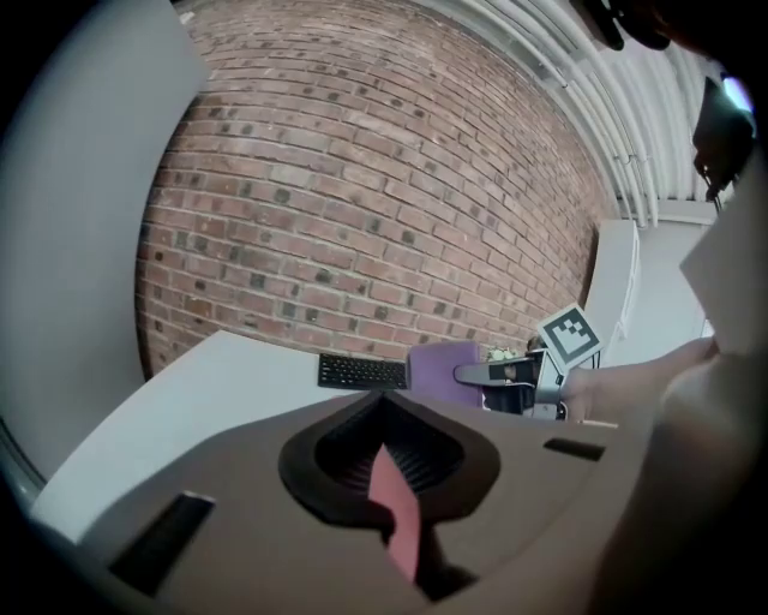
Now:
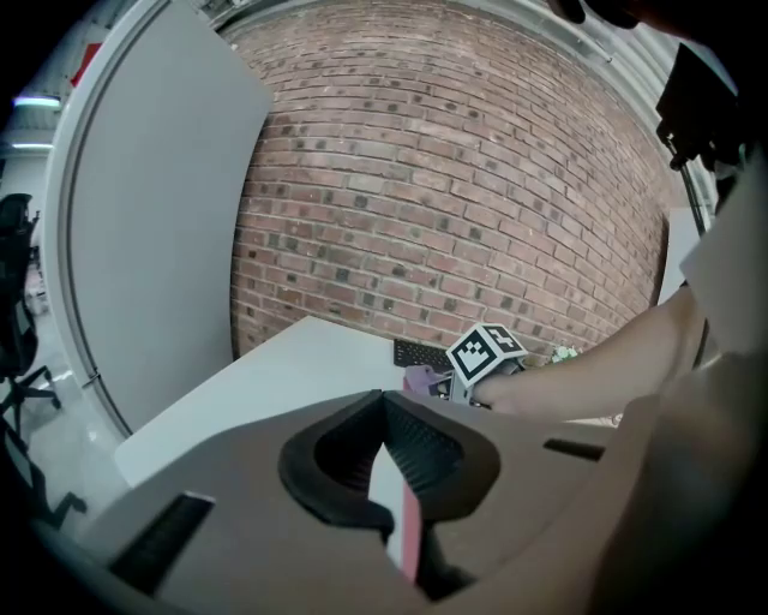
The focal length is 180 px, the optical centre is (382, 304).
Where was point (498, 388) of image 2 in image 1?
hidden
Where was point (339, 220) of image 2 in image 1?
[255, 216]
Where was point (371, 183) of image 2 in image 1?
[296, 175]
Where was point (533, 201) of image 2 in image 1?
[470, 206]
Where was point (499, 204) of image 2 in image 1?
[435, 208]
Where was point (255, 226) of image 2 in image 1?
[163, 222]
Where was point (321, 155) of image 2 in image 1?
[245, 141]
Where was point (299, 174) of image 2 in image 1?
[218, 162]
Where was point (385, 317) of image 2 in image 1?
[309, 329]
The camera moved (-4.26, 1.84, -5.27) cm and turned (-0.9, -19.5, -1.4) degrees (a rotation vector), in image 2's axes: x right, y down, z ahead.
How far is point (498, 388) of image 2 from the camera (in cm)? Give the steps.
Match in image 1: hidden, so can't triangulate
Estimated depth ≈ 19.0 cm
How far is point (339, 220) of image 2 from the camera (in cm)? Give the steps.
Match in image 1: (255, 216)
Lens distortion: too large to triangulate
Estimated depth ≈ 52.1 cm
